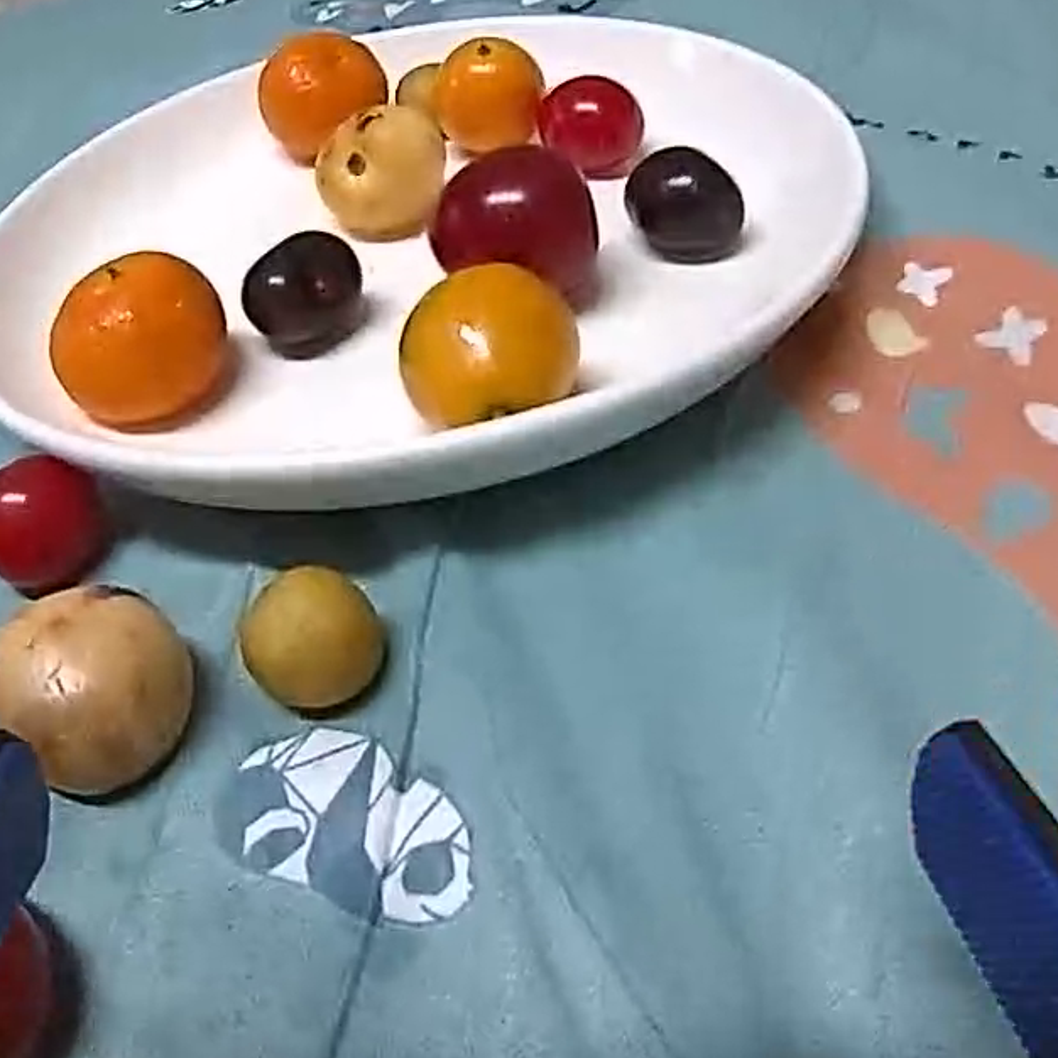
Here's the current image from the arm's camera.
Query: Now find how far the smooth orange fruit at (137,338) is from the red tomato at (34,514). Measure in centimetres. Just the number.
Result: 4.8
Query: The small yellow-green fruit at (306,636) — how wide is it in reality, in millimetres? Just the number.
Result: 25
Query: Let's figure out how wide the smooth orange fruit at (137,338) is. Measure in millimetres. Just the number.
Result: 43
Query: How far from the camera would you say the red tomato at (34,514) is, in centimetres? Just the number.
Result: 21.0
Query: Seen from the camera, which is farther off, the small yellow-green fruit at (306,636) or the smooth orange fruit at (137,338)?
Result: smooth orange fruit
